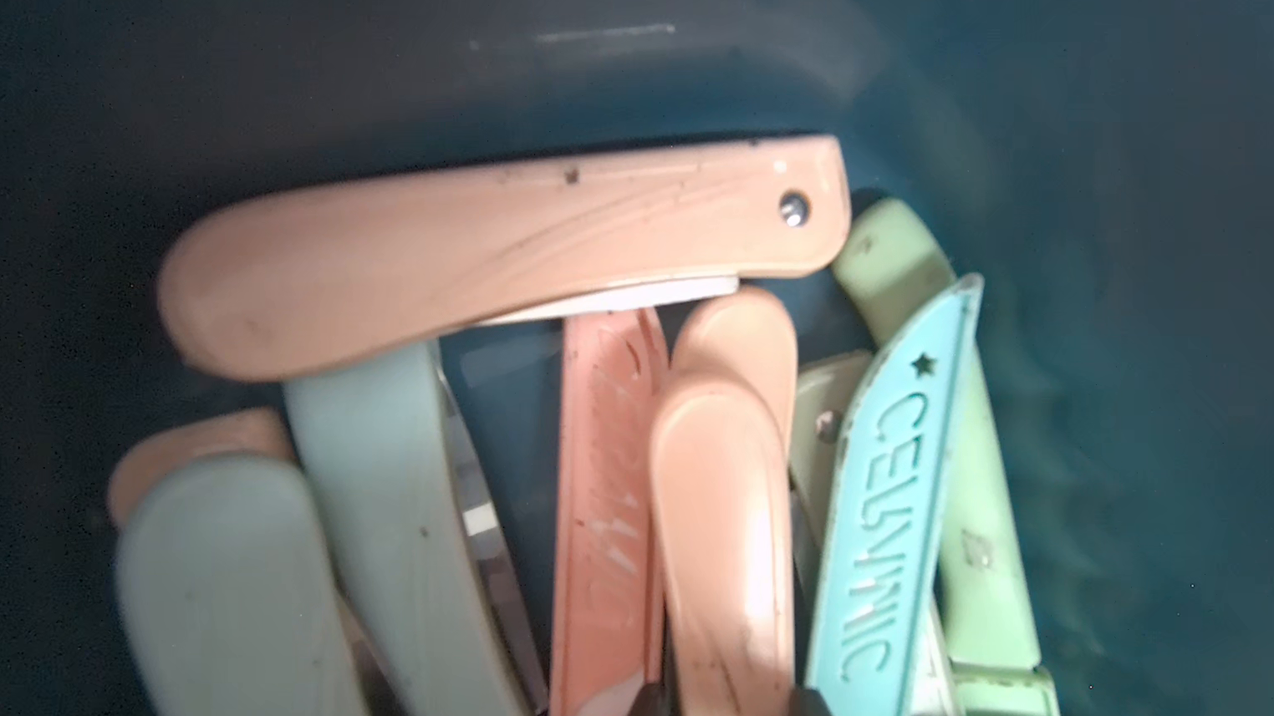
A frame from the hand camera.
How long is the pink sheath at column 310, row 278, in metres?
0.10 meters
